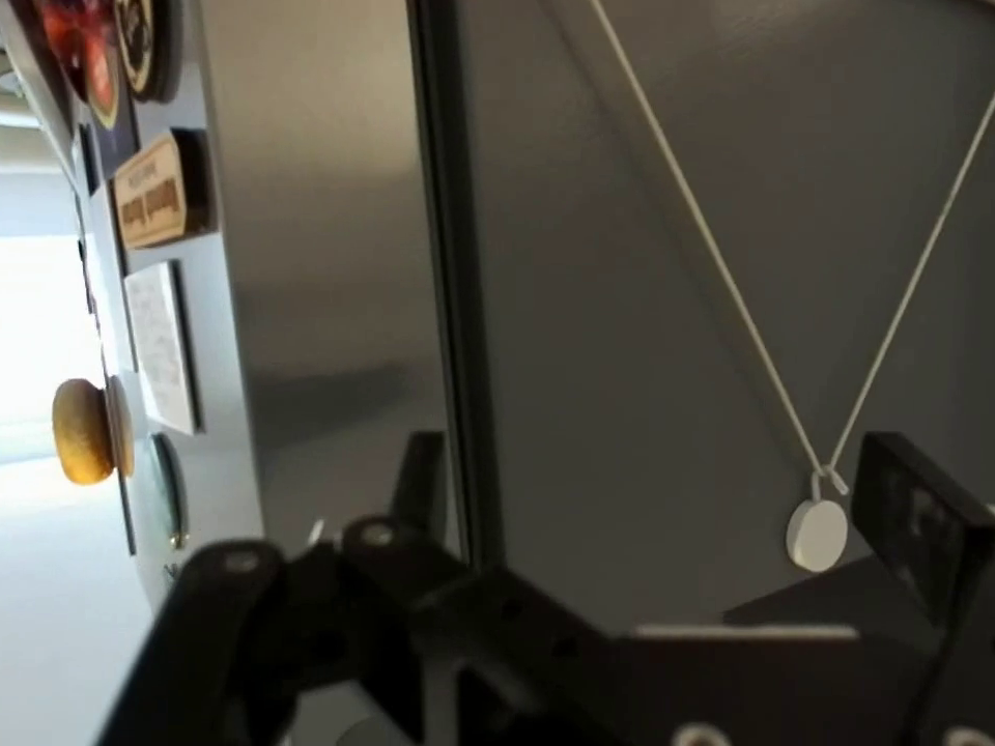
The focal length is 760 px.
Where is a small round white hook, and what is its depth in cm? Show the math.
Pixel: (816, 535)
Opposite edges: (817, 500), (817, 572)
Apparent span = 572 - 500 = 72 px
True span ≈ 3.3 cm
Depth = focal length × true span / apparent span = 760 × 3.3 / 72 = 34.8 cm
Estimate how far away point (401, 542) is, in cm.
11.3
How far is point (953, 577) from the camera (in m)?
0.126
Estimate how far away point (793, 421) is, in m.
0.338
